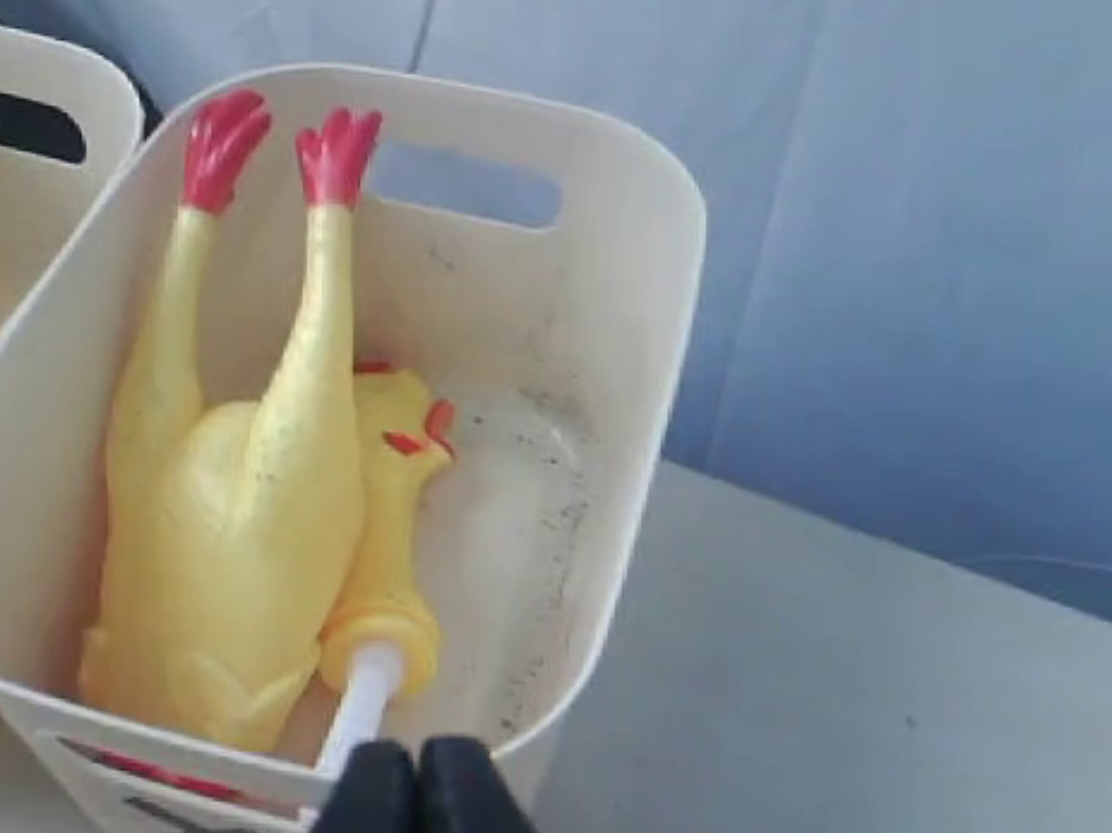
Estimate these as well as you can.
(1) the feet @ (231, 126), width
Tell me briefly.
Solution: Around 2.0 cm across.
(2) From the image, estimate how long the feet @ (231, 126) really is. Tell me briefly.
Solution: About 4.1 cm.
